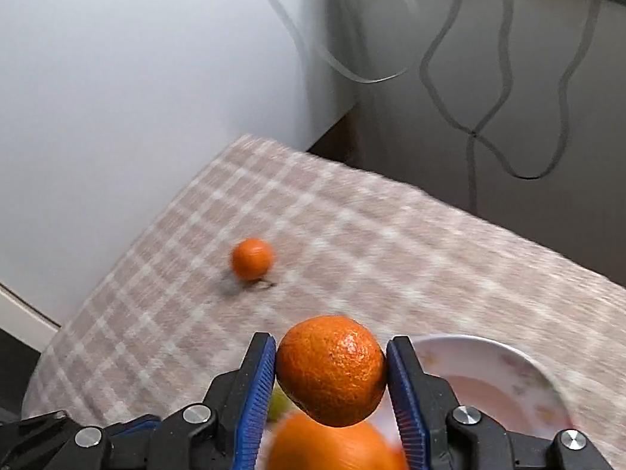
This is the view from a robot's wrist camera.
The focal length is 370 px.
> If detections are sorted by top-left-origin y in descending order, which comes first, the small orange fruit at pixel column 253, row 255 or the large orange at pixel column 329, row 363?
the large orange
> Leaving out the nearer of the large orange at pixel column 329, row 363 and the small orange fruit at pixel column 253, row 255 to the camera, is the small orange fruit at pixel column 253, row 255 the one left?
yes
